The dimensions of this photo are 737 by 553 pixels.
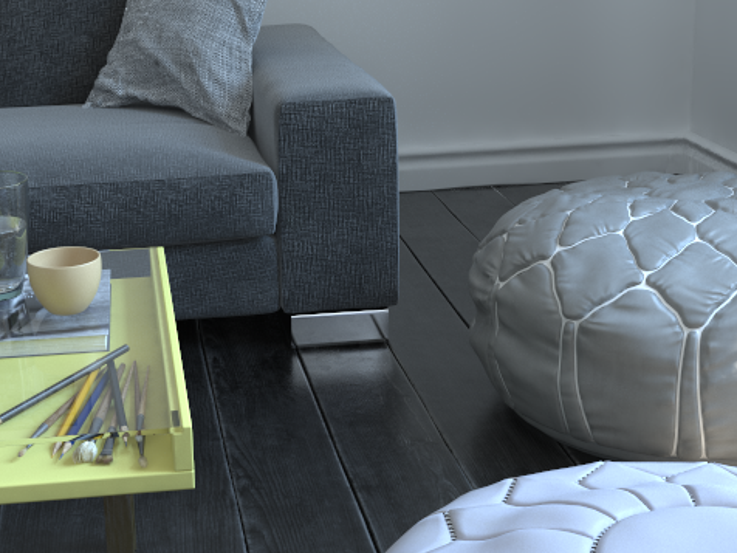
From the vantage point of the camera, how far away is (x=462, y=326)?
271cm

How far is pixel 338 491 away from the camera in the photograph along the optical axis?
6.66 feet

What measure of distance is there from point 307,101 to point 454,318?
22.8 inches

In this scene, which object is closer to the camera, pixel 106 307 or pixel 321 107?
pixel 321 107

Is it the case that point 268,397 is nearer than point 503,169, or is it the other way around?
point 268,397

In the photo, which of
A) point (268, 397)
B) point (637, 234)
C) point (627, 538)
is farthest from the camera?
point (268, 397)

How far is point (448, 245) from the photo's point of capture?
10.6ft

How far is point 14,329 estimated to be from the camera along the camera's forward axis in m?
10.8

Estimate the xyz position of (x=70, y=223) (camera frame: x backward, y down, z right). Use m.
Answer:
(-2.36, -0.09, -0.52)

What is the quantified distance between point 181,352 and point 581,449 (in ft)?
2.66

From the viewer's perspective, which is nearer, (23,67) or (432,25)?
(23,67)

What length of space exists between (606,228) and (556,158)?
170cm

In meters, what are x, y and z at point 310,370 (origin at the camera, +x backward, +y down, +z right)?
(-2.48, 0.17, -0.11)

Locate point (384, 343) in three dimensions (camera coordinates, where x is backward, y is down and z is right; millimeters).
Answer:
(-2616, 125, 29)

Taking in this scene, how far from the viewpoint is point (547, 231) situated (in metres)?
2.12

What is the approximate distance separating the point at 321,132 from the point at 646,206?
0.62 m

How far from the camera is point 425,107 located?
3666 millimetres

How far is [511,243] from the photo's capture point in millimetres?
2170

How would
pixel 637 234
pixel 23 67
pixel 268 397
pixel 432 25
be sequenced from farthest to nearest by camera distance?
pixel 432 25 → pixel 23 67 → pixel 268 397 → pixel 637 234

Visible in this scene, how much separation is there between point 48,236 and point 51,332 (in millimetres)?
8782

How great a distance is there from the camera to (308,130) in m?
2.44

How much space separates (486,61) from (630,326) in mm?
1811

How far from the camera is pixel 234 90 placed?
276cm
